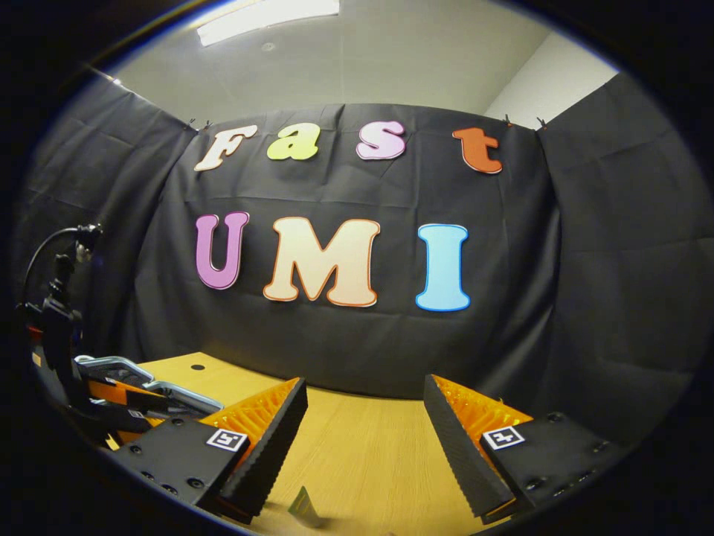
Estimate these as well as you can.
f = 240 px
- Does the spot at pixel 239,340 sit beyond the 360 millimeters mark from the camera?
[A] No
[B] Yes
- [B]
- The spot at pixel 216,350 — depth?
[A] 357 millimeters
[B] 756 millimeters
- [B]
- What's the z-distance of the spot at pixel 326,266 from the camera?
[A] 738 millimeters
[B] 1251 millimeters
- [A]
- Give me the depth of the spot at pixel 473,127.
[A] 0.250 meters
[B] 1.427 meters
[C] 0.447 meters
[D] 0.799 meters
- [D]
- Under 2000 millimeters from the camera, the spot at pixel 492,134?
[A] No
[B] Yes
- [B]
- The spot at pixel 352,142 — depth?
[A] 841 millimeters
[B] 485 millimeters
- [A]
